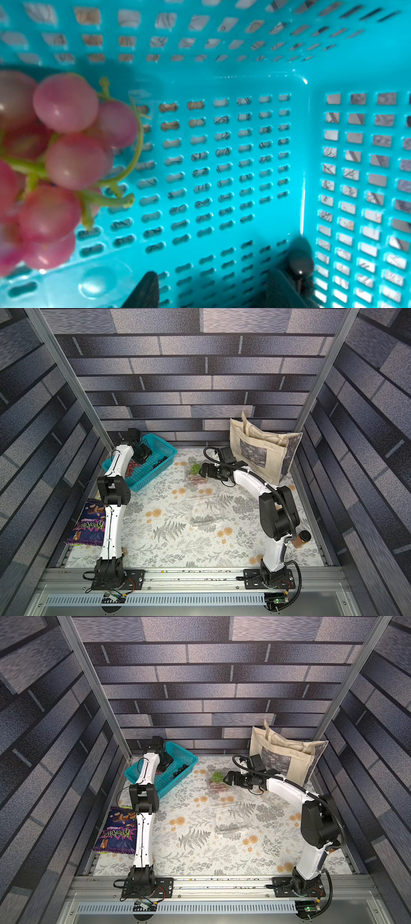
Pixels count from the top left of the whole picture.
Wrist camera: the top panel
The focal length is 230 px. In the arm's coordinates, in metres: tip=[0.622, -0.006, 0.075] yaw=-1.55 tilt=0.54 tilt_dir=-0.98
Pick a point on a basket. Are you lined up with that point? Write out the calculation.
Basket: at (408, 36)
Going straight down, the gripper lands at: (176, 231)
Gap right in the picture: about 0.085 m
Gap up in the picture: about 0.093 m
Picture right, in the arm's axes = (cos(yaw), sin(yaw)) = (cos(-1.55), sin(-1.55)) = (0.021, -1.000)
Picture up, in the arm's axes = (-sin(yaw), cos(yaw)) = (1.000, 0.021)
Move = gap right * picture right + gap up * picture up = 0.085 * (0.021, -1.000) + 0.093 * (1.000, 0.021) = (0.095, -0.083) m
Target = tip + move = (0.622, -0.006) + (0.095, -0.083) = (0.717, -0.089) m
Distance to move = sqrt(0.095^2 + (-0.083)^2) = 0.126 m
Lined up (within 0.02 m)? 0.126 >= 0.02, so no
